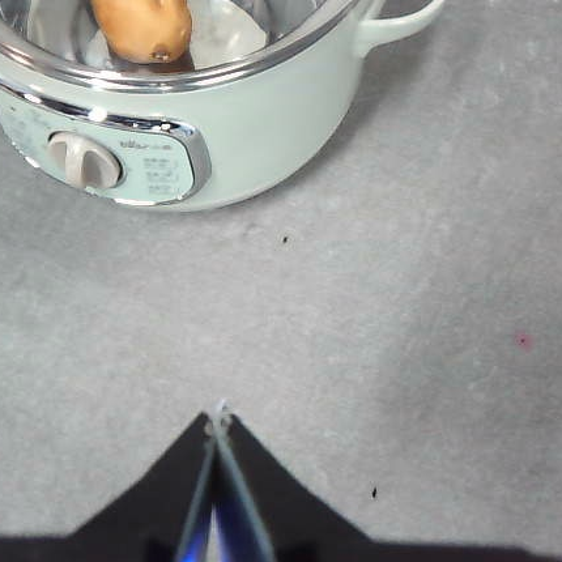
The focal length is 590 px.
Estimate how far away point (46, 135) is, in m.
0.309
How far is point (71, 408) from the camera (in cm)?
35.9
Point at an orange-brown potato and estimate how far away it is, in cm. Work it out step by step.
Position in the image: (144, 25)
Edge pixels: (102, 32), (190, 32)
Size in the image = 190 - 102 = 88 px
Real size ≈ 5.1 cm
Distance from the camera = focal length × real size / size in the image = 590 × 5.1 / 88 = 34.2 cm
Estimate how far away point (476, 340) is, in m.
0.367
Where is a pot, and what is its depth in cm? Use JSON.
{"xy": [225, 131], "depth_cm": 30.0}
